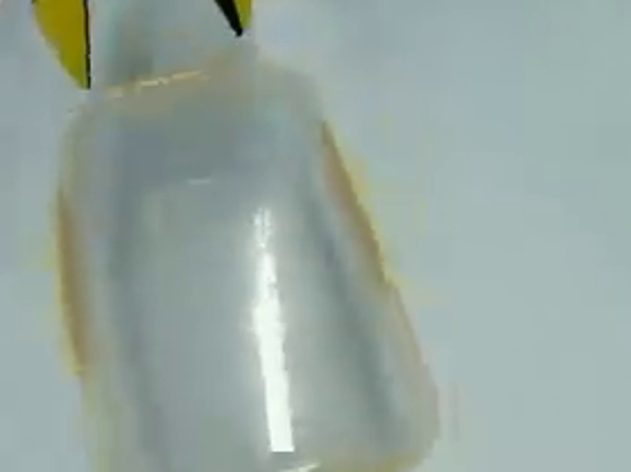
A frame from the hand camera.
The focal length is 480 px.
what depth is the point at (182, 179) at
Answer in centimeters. 26 centimeters
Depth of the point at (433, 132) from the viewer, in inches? 11 inches
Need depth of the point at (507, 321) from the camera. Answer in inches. 9 inches
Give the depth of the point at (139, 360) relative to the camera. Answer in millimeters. 208 millimeters
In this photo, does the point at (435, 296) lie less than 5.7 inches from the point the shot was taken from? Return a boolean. false
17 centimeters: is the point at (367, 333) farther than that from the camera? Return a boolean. true
